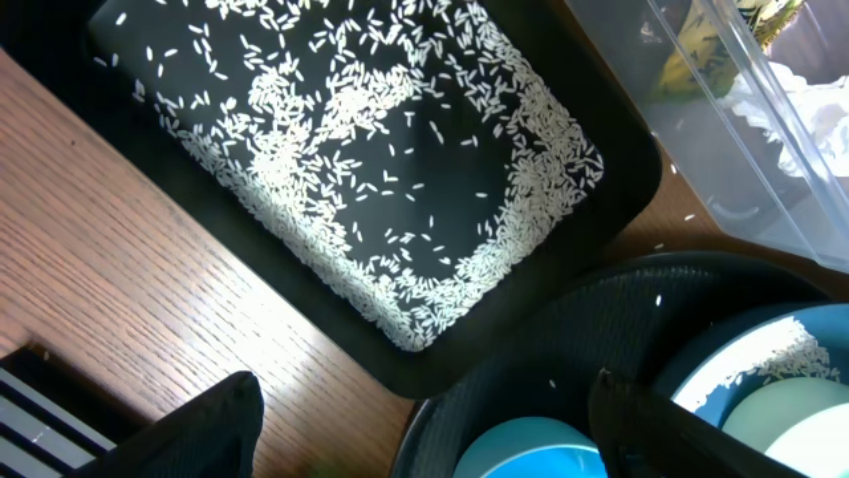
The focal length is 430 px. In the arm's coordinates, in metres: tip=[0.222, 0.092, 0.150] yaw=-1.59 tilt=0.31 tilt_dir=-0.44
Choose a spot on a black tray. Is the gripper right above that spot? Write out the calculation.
Black tray: at (43, 24)
Going straight down, the gripper lands at: (392, 250)
Error right in the image ≈ -0.158 m
Error up in the image ≈ 0.111 m
Image right, in the arm's axes = (cos(yaw), sin(yaw)) = (cos(-1.59), sin(-1.59)) = (-0.019, -1.000)
Image up, in the arm's axes = (-sin(yaw), cos(yaw)) = (1.000, -0.019)
Move = error right × image right + error up × image up = -0.158 × (-0.019, -1.000) + 0.111 × (1.000, -0.019) = (0.114, 0.156) m
New position = tip + move = (0.222, 0.092) + (0.114, 0.156) = (0.336, 0.248) m
Length of the move = √(0.114² + 0.156²) = 0.193 m
Lined up (within 0.02 m)? 0.193 ≥ 0.02, so no
